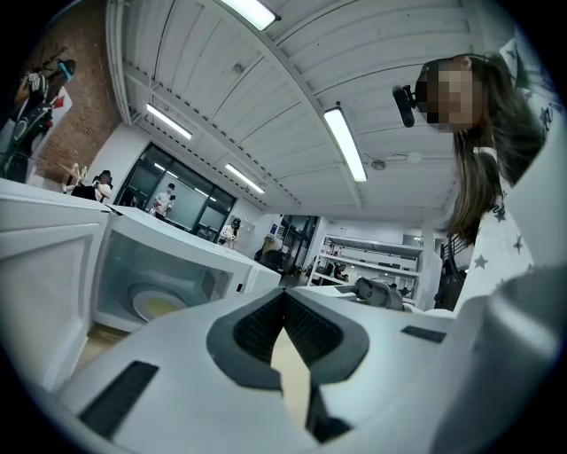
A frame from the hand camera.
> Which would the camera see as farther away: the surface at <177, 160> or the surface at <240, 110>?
surface at <177, 160>
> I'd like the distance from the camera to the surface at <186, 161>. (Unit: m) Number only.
3.16
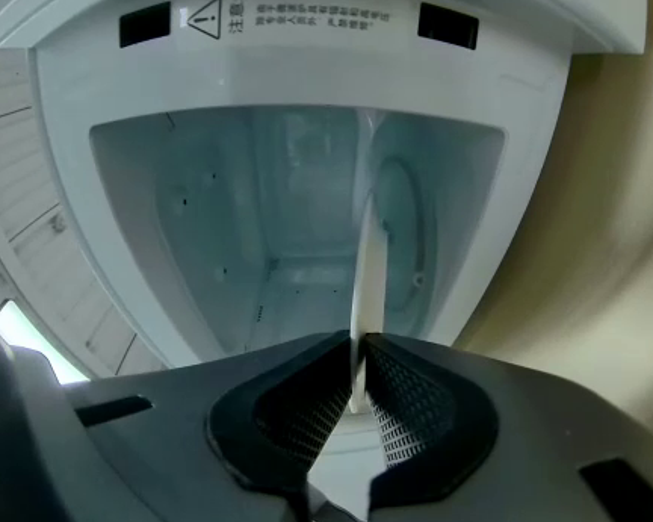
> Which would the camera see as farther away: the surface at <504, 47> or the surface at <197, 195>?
surface at <197, 195>
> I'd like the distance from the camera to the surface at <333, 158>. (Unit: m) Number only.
0.32
